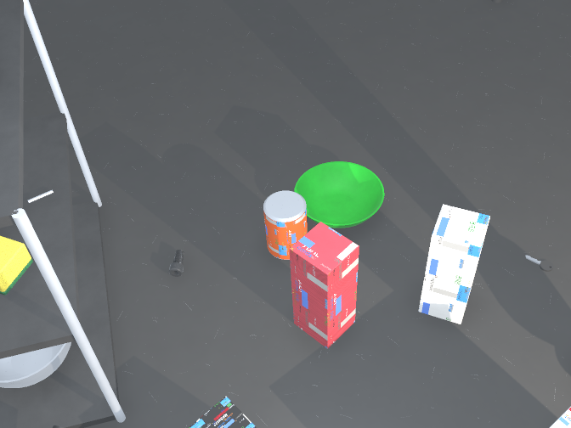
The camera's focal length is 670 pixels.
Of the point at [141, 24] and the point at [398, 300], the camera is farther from the point at [141, 24].
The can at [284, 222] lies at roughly 112.6 cm from the camera.
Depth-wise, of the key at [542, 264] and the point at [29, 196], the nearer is the point at [29, 196].
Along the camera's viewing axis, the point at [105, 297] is 114.9 cm out.
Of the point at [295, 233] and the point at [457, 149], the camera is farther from the point at [457, 149].
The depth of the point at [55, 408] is 101.0 cm.
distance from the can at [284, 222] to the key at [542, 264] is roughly 44.9 cm
